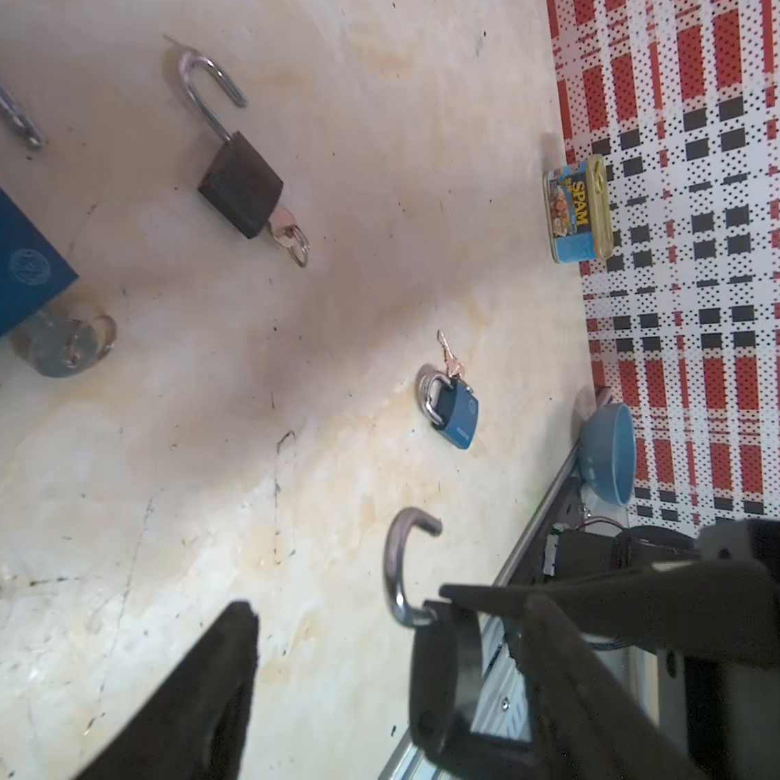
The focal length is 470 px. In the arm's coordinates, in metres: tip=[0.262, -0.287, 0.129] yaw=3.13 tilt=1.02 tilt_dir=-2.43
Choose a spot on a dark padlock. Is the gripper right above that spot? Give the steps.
Dark padlock: at (238, 186)
Spot straight below the gripper: (129, 543)
Error right in the picture ≈ 0.025 m
Error up in the picture ≈ 0.131 m
Picture right, in the arm's axes = (cos(yaw), sin(yaw)) = (cos(3.13), sin(3.13)) = (-1.000, 0.012)
Picture up, in the arm's axes = (-sin(yaw), cos(yaw)) = (-0.012, -1.000)
Move = error right * picture right + error up * picture up = 0.025 * (-1.000, 0.012) + 0.131 * (-0.012, -1.000) = (-0.027, -0.131) m
Goal = tip + move = (0.262, -0.287) + (-0.027, -0.131) = (0.235, -0.418) m
Length of the move = sqrt((-0.027)^2 + (-0.131)^2) = 0.134 m
Lined up (within 0.02 m)? 0.134 >= 0.02, so no
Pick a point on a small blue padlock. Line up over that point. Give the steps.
Small blue padlock: at (450, 410)
Spot straight below the gripper: (129, 543)
Error right in the picture ≈ 0.197 m
Error up in the picture ≈ 0.049 m
Picture right, in the arm's axes = (cos(yaw), sin(yaw)) = (cos(3.13), sin(3.13)) = (-1.000, 0.012)
Picture up, in the arm's axes = (-sin(yaw), cos(yaw)) = (-0.012, -1.000)
Move = error right * picture right + error up * picture up = 0.197 * (-1.000, 0.012) + 0.049 * (-0.012, -1.000) = (-0.198, -0.047) m
Goal = tip + move = (0.262, -0.287) + (-0.198, -0.047) = (0.064, -0.334) m
Length of the move = sqrt((-0.198)^2 + (-0.047)^2) = 0.204 m
Lined up already (within 0.02 m)? 0.204 >= 0.02, so no
